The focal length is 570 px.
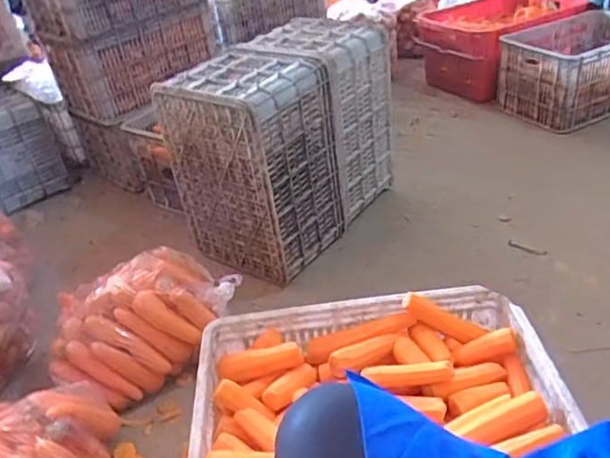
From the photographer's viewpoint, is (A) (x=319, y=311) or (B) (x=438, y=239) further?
(B) (x=438, y=239)

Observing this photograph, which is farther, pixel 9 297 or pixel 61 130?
pixel 61 130

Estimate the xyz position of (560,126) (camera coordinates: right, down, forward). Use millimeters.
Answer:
(904, -363, 2003)

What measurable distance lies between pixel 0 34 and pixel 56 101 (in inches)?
14.33

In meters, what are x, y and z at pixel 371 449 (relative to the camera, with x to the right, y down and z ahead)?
(0.056, 0.184, 0.474)

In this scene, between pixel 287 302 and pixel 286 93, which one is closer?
pixel 286 93

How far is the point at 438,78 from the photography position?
2.67 metres

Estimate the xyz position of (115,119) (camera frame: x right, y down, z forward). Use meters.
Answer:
(-0.675, -0.391, 2.017)

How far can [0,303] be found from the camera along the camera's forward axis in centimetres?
120.6

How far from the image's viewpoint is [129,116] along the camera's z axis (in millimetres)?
2031

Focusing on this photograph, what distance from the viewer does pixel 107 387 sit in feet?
3.85

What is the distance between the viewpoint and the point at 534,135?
77.88 inches

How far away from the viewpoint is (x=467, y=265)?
150.8 centimetres

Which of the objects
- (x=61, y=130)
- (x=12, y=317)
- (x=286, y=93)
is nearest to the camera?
(x=12, y=317)

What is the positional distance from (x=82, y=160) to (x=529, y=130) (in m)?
1.74

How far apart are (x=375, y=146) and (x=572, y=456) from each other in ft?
4.67

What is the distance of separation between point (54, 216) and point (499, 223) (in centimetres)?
162.9

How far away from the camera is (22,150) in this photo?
2027 millimetres

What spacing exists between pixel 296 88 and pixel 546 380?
87.4 cm

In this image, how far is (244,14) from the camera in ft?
8.23

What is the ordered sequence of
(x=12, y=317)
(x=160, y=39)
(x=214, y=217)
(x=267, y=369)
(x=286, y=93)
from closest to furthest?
(x=267, y=369), (x=12, y=317), (x=286, y=93), (x=214, y=217), (x=160, y=39)

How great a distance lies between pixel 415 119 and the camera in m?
2.49

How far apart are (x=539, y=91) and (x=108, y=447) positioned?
1801 mm
